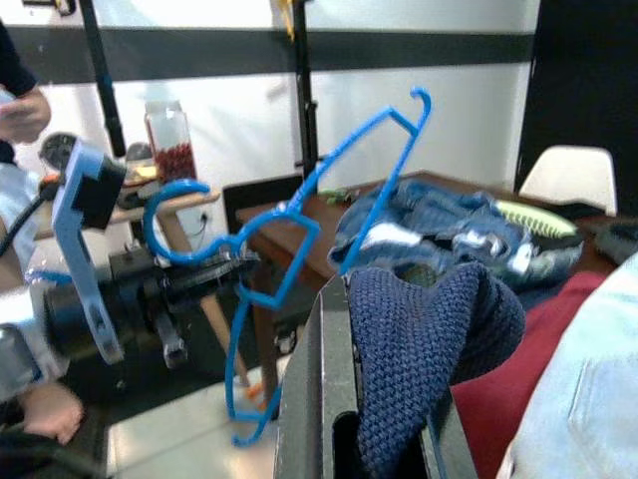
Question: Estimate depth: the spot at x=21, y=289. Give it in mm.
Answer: 240

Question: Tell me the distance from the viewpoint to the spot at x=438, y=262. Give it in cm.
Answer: 44.3

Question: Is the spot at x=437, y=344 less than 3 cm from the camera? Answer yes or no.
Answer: no

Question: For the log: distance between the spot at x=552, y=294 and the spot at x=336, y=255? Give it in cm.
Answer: 27.2

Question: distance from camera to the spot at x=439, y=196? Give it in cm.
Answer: 57.2

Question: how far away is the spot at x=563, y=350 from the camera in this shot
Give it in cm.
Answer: 28.5

